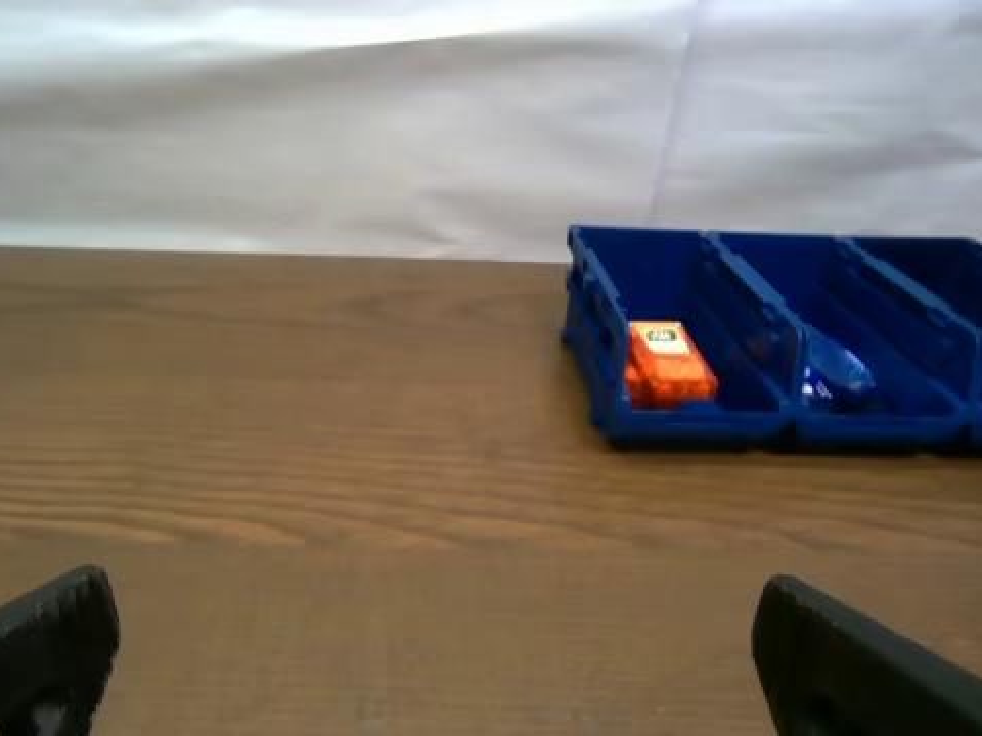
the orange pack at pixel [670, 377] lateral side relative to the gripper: Right.
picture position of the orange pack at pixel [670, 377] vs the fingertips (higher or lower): Higher.
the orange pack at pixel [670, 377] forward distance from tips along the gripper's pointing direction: 27.3 centimetres.
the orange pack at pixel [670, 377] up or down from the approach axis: Down.
